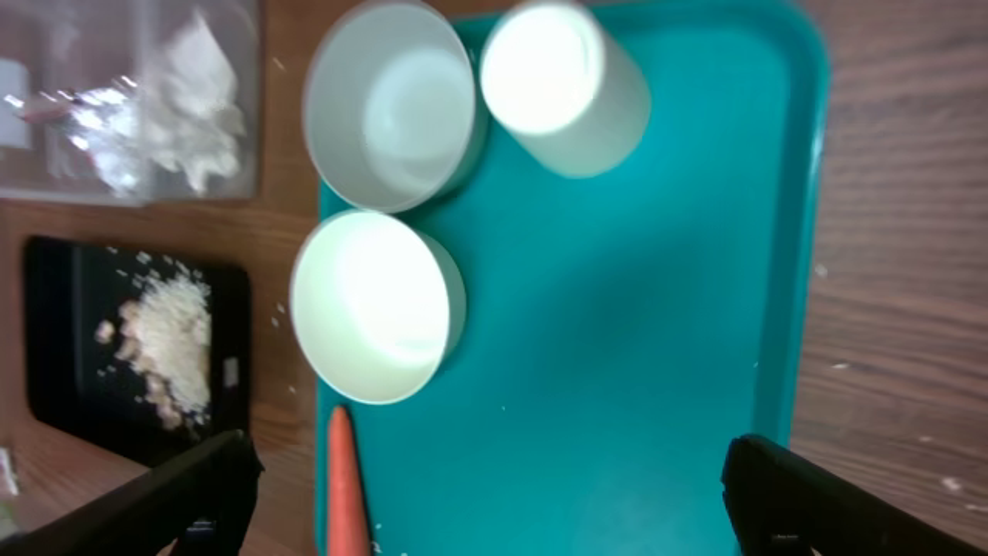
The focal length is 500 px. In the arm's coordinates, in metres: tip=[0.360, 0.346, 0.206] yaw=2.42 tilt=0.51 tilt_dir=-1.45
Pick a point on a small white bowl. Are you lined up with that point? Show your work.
Small white bowl: pixel (378, 295)
Going straight down, the gripper lands at: (632, 305)
Gap right in the picture ≈ -0.170 m
Gap up in the picture ≈ -0.003 m
Picture right, in the arm's axes = (cos(yaw), sin(yaw)) = (cos(2.42), sin(2.42)) = (-0.751, 0.661)
Picture up, in the arm's axes = (-sin(yaw), cos(yaw)) = (-0.661, -0.751)
Move = gap right * picture right + gap up * picture up = -0.170 * (-0.751, 0.661) + (-0.003) * (-0.661, -0.751) = (0.130, -0.110) m
Goal = tip + move = (0.360, 0.346) + (0.130, -0.110) = (0.490, 0.236) m
Distance to move = sqrt(0.130^2 + (-0.110)^2) = 0.170 m
Lined up (within 0.02 m)? 0.170 >= 0.02, so no
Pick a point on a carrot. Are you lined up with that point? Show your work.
Carrot: pixel (348, 518)
Going straight down, the gripper lands at: (632, 305)
Gap right in the picture ≈ -0.191 m
Gap up in the picture ≈ -0.166 m
Picture right, in the arm's axes = (cos(yaw), sin(yaw)) = (cos(2.42), sin(2.42)) = (-0.751, 0.661)
Picture up, in the arm's axes = (-sin(yaw), cos(yaw)) = (-0.661, -0.751)
Move = gap right * picture right + gap up * picture up = -0.191 * (-0.751, 0.661) + (-0.166) * (-0.661, -0.751) = (0.253, -0.002) m
Goal = tip + move = (0.360, 0.346) + (0.253, -0.002) = (0.613, 0.344) m
Distance to move = sqrt(0.253^2 + (-0.002)^2) = 0.253 m
Lined up (within 0.02 m)? 0.253 >= 0.02, so no
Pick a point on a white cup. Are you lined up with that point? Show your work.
White cup: pixel (564, 87)
Going straight down, the gripper lands at: (632, 305)
Gap right in the picture ≈ -0.020 m
Gap up in the picture ≈ 0.103 m
Picture right, in the arm's axes = (cos(yaw), sin(yaw)) = (cos(2.42), sin(2.42)) = (-0.751, 0.661)
Picture up, in the arm's axes = (-sin(yaw), cos(yaw)) = (-0.661, -0.751)
Move = gap right * picture right + gap up * picture up = -0.020 * (-0.751, 0.661) + 0.103 * (-0.661, -0.751) = (-0.053, -0.091) m
Goal = tip + move = (0.360, 0.346) + (-0.053, -0.091) = (0.307, 0.255) m
Distance to move = sqrt((-0.053)^2 + (-0.091)^2) = 0.105 m
Lined up (within 0.02 m)? 0.105 >= 0.02, so no
